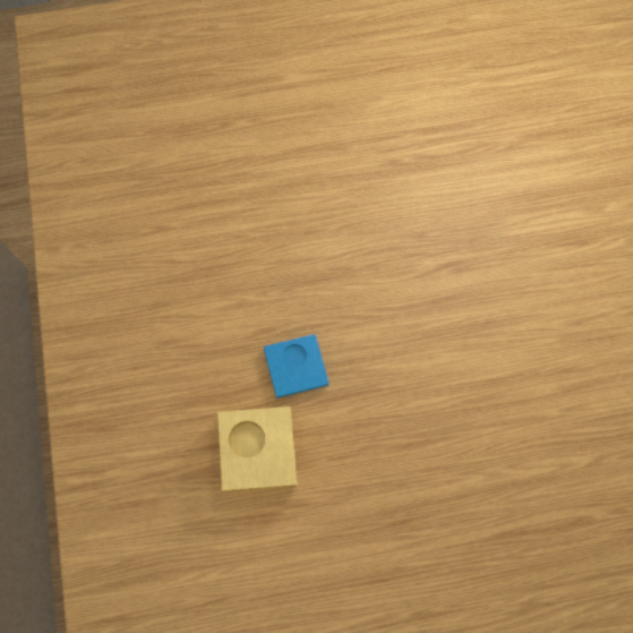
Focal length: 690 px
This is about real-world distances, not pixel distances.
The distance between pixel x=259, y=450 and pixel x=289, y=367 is 101 millimetres.
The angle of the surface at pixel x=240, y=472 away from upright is 90°.
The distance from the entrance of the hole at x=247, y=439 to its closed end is 22 millimetres.
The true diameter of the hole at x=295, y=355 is 27 millimetres.
